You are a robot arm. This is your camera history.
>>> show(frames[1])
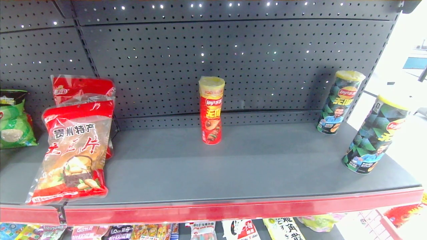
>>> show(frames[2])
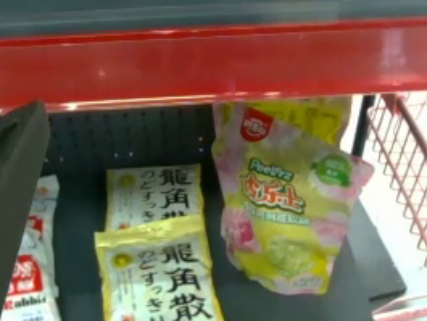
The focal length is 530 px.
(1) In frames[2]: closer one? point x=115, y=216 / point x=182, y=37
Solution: point x=182, y=37
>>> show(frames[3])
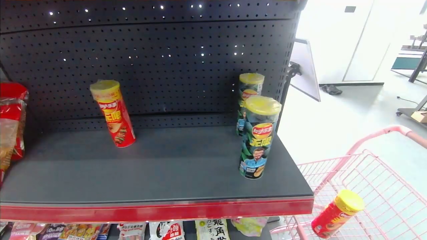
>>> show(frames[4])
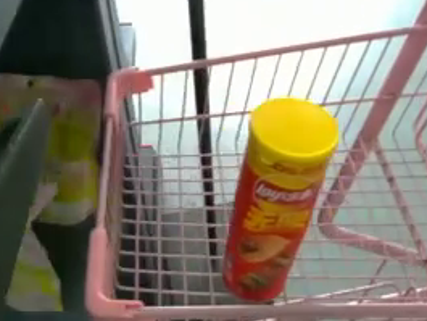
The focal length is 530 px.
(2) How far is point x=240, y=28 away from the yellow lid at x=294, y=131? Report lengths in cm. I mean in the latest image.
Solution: around 176.9 centimeters
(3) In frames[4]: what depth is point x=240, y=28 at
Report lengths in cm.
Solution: around 209.8 centimeters
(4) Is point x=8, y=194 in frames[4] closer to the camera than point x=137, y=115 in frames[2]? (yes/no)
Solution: yes
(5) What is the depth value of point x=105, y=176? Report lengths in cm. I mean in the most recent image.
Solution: around 48.4 centimeters
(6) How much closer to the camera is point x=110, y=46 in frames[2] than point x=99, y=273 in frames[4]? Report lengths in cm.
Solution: 14.3 centimeters
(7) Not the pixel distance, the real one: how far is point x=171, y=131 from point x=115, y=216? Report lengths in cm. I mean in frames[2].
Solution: around 13.9 centimeters
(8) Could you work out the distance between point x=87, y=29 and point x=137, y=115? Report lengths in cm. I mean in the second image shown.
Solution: around 43.9 centimeters
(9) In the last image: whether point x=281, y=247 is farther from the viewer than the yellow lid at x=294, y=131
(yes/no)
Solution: yes
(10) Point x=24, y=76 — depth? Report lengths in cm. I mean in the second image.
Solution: around 27.1 centimeters
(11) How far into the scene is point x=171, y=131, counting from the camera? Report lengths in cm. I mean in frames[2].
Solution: around 73.0 centimeters
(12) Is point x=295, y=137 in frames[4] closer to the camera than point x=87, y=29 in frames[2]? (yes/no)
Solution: no
